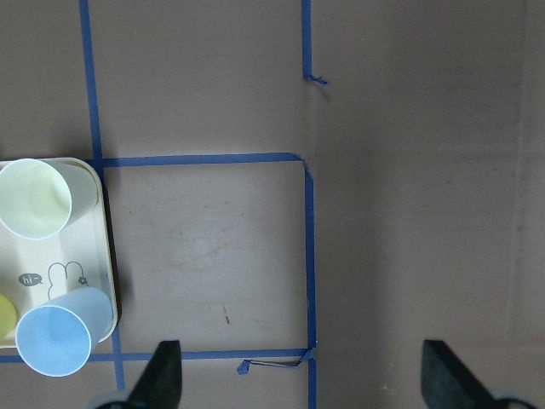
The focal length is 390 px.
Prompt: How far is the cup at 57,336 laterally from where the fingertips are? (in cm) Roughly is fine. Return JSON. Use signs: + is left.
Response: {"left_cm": 26}

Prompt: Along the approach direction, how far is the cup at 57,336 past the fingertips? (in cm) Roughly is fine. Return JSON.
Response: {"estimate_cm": 27}

